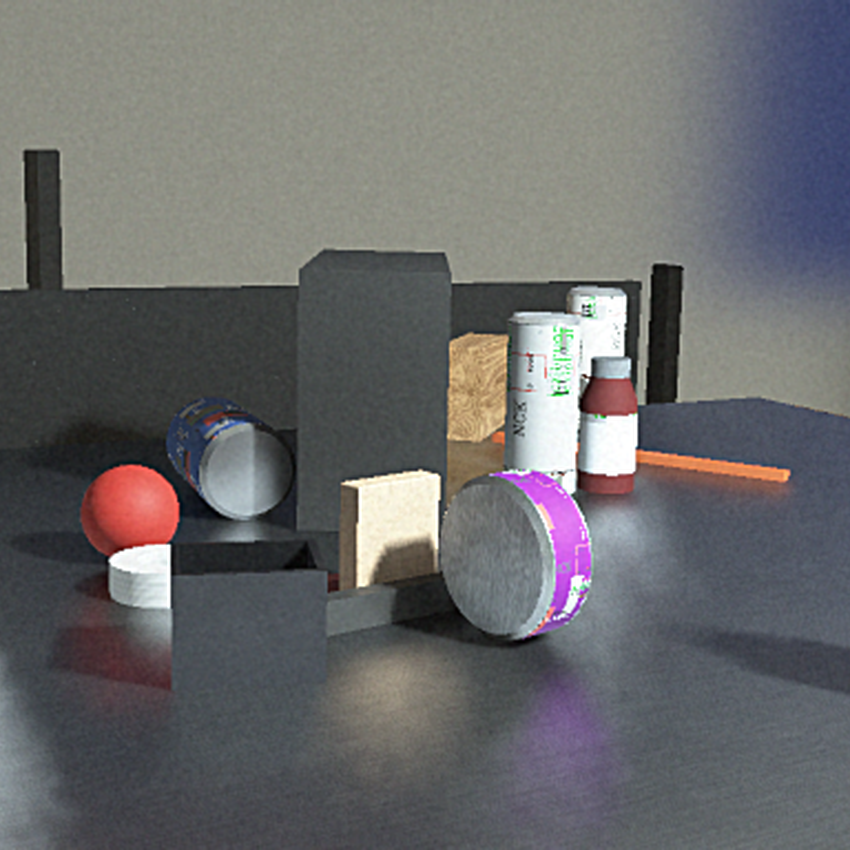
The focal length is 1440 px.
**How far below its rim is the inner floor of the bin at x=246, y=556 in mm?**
50 millimeters

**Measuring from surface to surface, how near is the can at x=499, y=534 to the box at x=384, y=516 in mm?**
29 millimeters

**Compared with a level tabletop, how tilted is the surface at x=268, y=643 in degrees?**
90 deg

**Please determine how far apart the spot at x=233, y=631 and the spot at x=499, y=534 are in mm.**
143 millimeters

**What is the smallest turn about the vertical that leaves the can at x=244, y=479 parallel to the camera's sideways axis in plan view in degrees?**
70 deg

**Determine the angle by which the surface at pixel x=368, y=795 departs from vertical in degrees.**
90 deg

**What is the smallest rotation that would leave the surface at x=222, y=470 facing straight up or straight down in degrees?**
90 deg

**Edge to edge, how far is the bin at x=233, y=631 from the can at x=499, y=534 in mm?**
72 millimeters

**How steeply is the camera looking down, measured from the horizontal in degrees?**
10 deg

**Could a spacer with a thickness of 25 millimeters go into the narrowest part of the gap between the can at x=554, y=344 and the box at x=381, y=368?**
Yep

